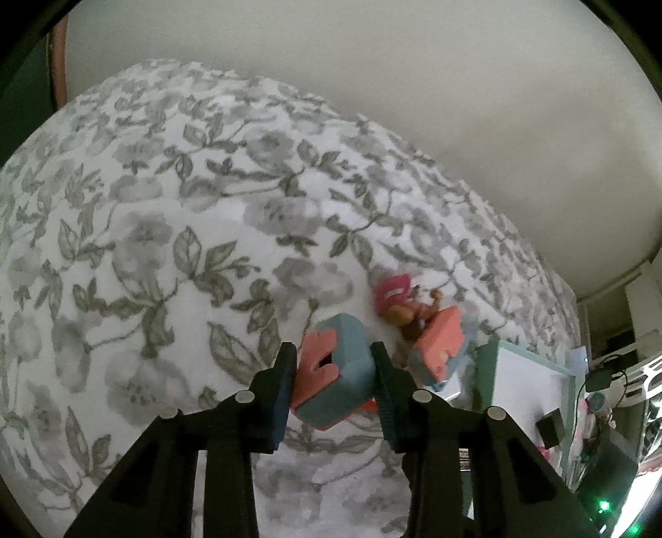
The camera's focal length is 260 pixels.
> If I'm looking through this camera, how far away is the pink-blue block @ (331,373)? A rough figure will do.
10cm
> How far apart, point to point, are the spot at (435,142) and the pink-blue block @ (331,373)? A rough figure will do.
46cm
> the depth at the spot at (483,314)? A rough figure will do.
26cm
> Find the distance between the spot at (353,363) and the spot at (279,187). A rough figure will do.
21cm
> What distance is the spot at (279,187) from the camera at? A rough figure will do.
24cm
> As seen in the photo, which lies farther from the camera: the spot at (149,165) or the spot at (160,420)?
The spot at (149,165)
